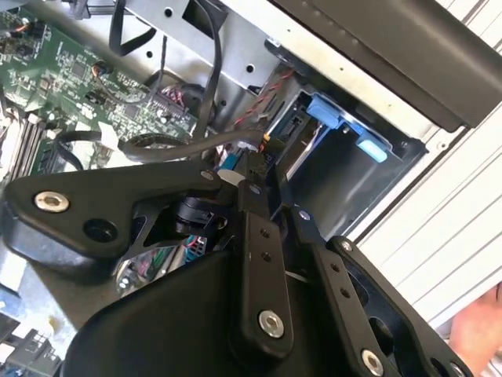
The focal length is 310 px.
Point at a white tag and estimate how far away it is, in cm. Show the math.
Pixel: (108, 135)
Edge pixels: (107, 124), (111, 149)
Span in pixels = √((111 − 107)² + (149 − 124)²) = 25 px
Physical span ≈ 1.6 cm
Depth = focal length × physical span ÷ span in pixels = 310 × 1.6 ÷ 25 = 19.8 cm
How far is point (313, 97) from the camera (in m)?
0.15
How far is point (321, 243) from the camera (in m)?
0.11
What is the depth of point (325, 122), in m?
0.15
